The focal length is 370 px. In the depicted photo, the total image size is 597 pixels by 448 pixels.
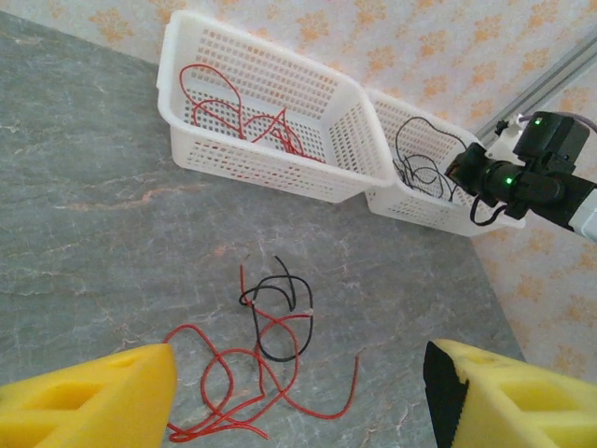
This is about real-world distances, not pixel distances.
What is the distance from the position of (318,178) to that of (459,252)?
0.383 m

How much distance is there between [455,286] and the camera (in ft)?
2.175

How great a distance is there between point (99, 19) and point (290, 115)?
1.094ft

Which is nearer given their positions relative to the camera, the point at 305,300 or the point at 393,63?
the point at 305,300

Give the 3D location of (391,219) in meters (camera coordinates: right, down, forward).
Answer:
(0.180, -0.009, 0.680)

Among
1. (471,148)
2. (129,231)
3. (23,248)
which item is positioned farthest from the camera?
(471,148)

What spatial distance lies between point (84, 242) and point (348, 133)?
45.5 cm

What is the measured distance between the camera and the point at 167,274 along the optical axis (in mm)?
414

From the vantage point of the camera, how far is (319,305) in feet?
1.619

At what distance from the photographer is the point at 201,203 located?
0.492 meters

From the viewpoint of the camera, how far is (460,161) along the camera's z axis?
0.583 metres

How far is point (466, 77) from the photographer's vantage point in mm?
722

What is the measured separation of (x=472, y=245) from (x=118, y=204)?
67.7cm

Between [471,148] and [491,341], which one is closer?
[471,148]

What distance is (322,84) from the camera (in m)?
0.665

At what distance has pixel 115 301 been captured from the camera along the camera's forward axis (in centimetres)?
37.2

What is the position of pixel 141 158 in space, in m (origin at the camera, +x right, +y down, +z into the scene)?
(-0.203, -0.088, 0.485)
